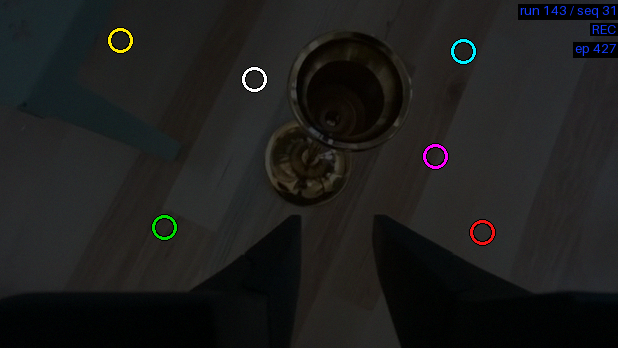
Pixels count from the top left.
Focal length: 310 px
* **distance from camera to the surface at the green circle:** 23 cm
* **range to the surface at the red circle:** 26 cm
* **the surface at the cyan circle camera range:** 27 cm
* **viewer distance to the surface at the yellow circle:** 24 cm
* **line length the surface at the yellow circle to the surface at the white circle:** 11 cm
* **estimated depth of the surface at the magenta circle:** 26 cm
